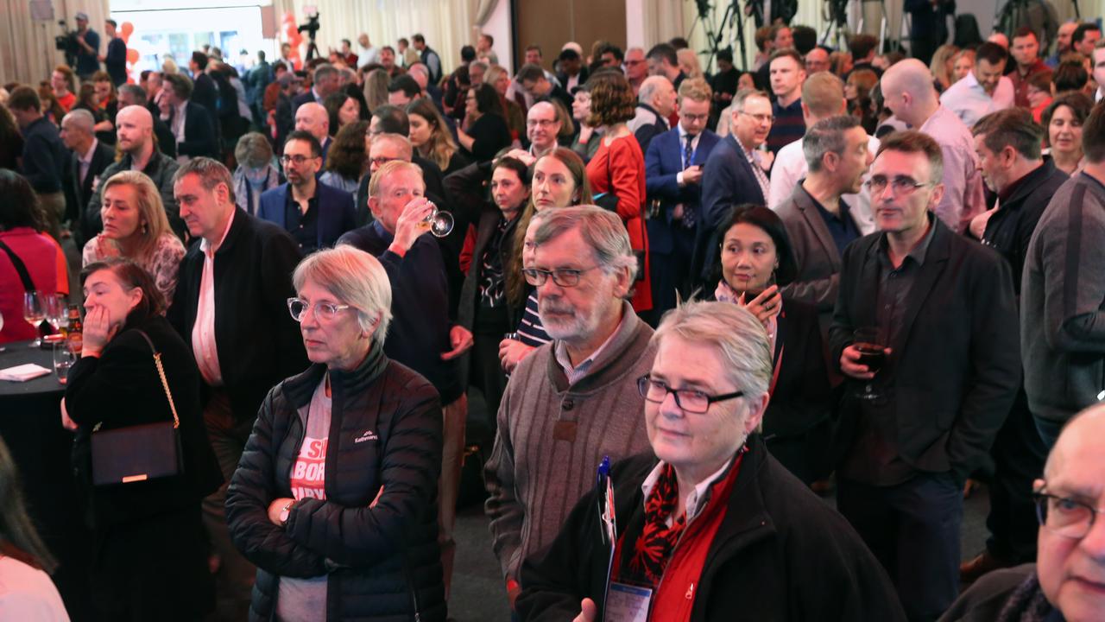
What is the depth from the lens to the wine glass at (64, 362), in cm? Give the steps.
Opposite edges: (63, 340), (64, 384)
True size across the view ≈ 14.7 cm
Size in the image = √((64 − 63)² + (384 − 340)²) = 44 px
Focal length ≈ 1100 px
Distance = focal length × true size / size in the image = 1100 × 14.7 / 44 = 367.5 cm
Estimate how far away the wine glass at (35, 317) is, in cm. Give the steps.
Opposite edges: (37, 291), (35, 344)
True size across the view ≈ 18.4 cm
Size in the image = √((37 − 35)² + (344 − 291)²) = 53 px
Distance = focal length × true size / size in the image = 1100 × 18.4 / 53 = 381.9 cm
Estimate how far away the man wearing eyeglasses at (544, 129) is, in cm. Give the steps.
Opposite edges: (539, 101), (545, 154)
True size across the view ≈ 26.1 cm
Size in the image = √((545 − 539)² + (154 − 101)²) = 53 px
Distance = focal length × true size / size in the image = 1100 × 26.1 / 53 = 541.7 cm
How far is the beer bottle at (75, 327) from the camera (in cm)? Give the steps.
Opposite edges: (75, 304), (74, 354)
True size across the view ≈ 16.9 cm
Size in the image = √((75 − 74)² + (354 − 304)²) = 50 px
Distance = focal length × true size / size in the image = 1100 × 16.9 / 50 = 371.8 cm
